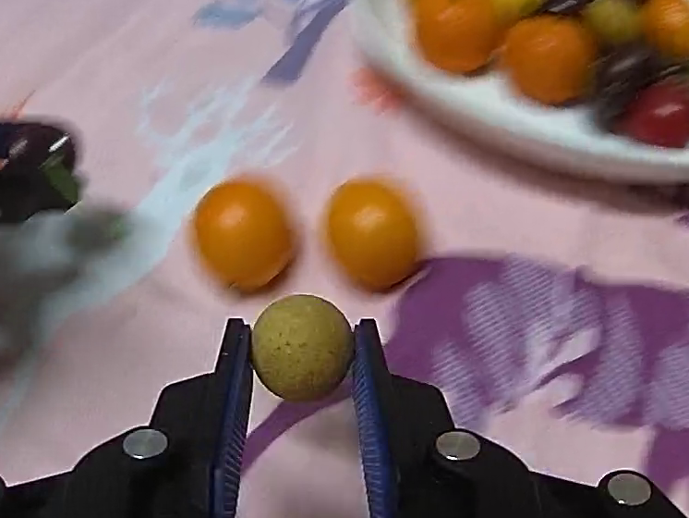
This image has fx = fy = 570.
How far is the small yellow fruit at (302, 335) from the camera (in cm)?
12.5
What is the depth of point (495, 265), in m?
0.19
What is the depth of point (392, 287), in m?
0.19
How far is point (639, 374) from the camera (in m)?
0.15
